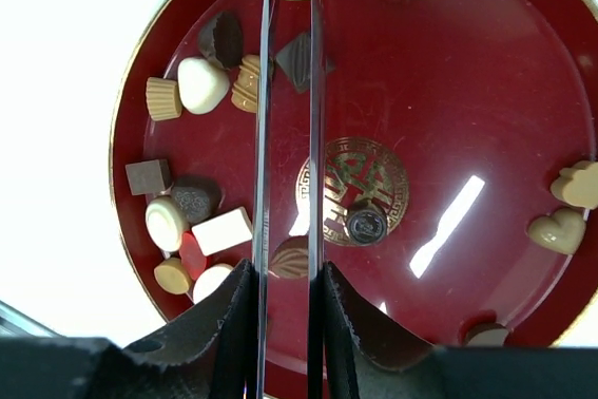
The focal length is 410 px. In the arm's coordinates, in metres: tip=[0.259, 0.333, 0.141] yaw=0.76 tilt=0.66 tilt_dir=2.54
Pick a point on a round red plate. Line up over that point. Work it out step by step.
Round red plate: at (463, 96)
Going straight down, the gripper lands at: (321, 204)
Gap right in the picture ≈ 0.080 m
Gap up in the picture ≈ 0.066 m
Picture right, in the arm's axes = (cos(yaw), sin(yaw)) = (cos(0.76), sin(0.76)) = (0.725, 0.689)
Picture up, in the arm's axes = (-sin(yaw), cos(yaw)) = (-0.689, 0.725)
Move = gap right × picture right + gap up × picture up = 0.080 × (0.725, 0.689) + 0.066 × (-0.689, 0.725) = (0.013, 0.103) m
Target = tip + move = (0.259, 0.333) + (0.013, 0.103) = (0.272, 0.436) m
Distance to move = √(0.013² + 0.103²) = 0.104 m
Already lined up (within 0.02 m)? 0.104 ≥ 0.02, so no
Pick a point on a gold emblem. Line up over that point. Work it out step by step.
Gold emblem: at (364, 170)
Going straight down, the gripper lands at: (321, 204)
Gap right in the picture ≈ 0.026 m
Gap up in the picture ≈ 0.023 m
Picture right, in the arm's axes = (cos(yaw), sin(yaw)) = (cos(0.76), sin(0.76)) = (0.725, 0.689)
Picture up, in the arm's axes = (-sin(yaw), cos(yaw)) = (-0.689, 0.725)
Move = gap right × picture right + gap up × picture up = 0.026 × (0.725, 0.689) + 0.023 × (-0.689, 0.725) = (0.003, 0.035) m
Target = tip + move = (0.259, 0.333) + (0.003, 0.035) = (0.262, 0.368) m
Distance to move = √(0.003² + 0.035²) = 0.035 m
Already lined up (within 0.02 m)? 0.035 ≥ 0.02, so no
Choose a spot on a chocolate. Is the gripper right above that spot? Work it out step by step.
Chocolate: at (222, 40)
Going straight down, the gripper lands at: (321, 204)
Gap right in the picture ≈ -0.055 m
Gap up in the picture ≈ 0.095 m
Picture right, in the arm's axes = (cos(yaw), sin(yaw)) = (cos(0.76), sin(0.76)) = (0.725, 0.689)
Picture up, in the arm's axes = (-sin(yaw), cos(yaw)) = (-0.689, 0.725)
Move = gap right × picture right + gap up × picture up = -0.055 × (0.725, 0.689) + 0.095 × (-0.689, 0.725) = (-0.105, 0.031) m
Target = tip + move = (0.259, 0.333) + (-0.105, 0.031) = (0.154, 0.364) m
Distance to move = √((-0.105)² + 0.031²) = 0.109 m
Lined up (within 0.02 m)? 0.109 ≥ 0.02, so no
